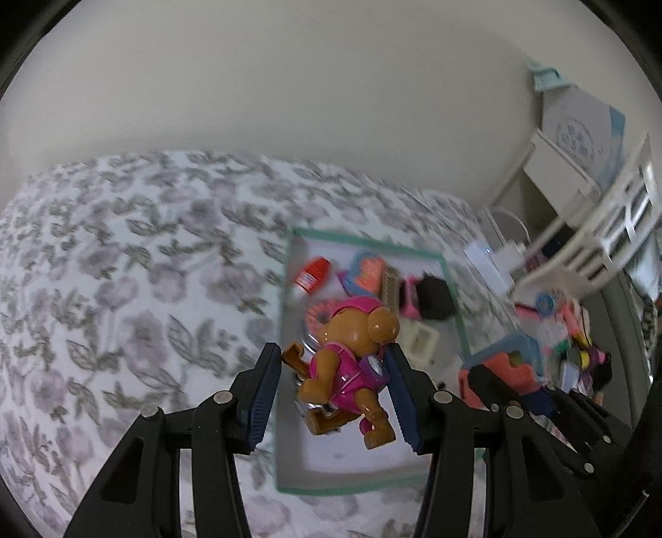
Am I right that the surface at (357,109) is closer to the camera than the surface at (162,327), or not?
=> No
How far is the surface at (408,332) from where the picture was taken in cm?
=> 27.2 cm
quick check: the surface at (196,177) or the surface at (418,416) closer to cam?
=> The surface at (418,416)
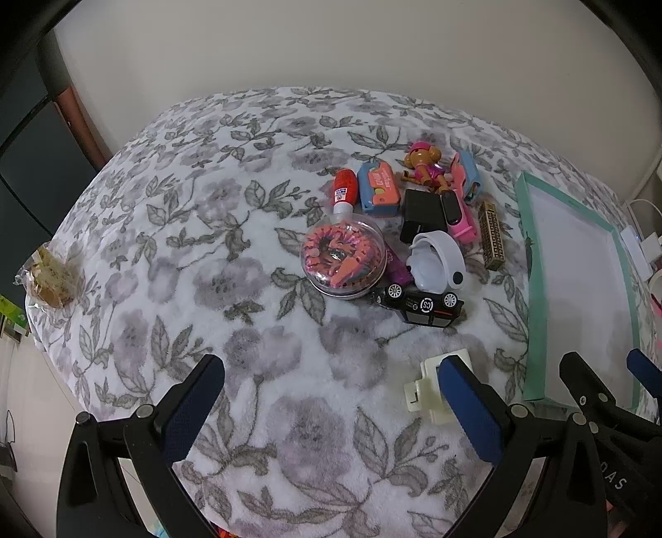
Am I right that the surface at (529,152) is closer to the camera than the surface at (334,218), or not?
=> No
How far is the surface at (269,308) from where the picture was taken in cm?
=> 21.2 cm
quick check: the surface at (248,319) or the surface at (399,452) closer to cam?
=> The surface at (399,452)
